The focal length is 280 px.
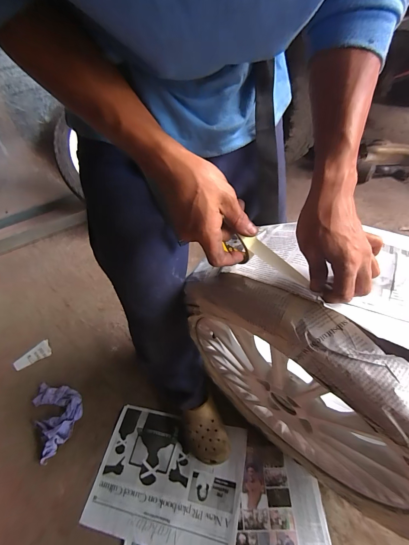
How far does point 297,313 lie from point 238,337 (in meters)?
0.167

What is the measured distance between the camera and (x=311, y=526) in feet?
2.114

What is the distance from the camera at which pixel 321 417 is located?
447 millimetres

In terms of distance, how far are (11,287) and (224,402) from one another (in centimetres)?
108.4

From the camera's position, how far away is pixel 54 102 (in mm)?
1397

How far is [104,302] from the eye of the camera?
124.6 centimetres

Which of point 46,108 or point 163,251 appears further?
point 46,108

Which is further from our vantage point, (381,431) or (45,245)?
(45,245)

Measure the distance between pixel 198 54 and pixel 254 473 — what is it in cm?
85.1

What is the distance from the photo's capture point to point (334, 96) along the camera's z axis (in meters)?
0.267

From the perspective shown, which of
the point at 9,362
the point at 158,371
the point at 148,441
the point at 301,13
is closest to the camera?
the point at 301,13

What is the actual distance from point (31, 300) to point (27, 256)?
34.4cm

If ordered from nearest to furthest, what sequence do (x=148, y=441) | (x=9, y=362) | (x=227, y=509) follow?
(x=227, y=509) < (x=148, y=441) < (x=9, y=362)

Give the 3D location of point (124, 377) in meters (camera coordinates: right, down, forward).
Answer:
(-0.266, 0.348, 0.943)

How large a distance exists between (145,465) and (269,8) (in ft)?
2.989

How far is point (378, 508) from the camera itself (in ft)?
1.684

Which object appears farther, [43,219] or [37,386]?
[43,219]

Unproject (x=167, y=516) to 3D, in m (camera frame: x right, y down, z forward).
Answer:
(-0.089, 0.582, 0.677)

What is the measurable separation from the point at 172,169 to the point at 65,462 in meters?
0.890

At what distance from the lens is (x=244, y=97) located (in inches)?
15.04

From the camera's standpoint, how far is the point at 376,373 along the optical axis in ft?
0.916

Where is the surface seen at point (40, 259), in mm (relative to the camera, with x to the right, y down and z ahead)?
(-819, -64, 1423)

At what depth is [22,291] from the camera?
1.253 metres
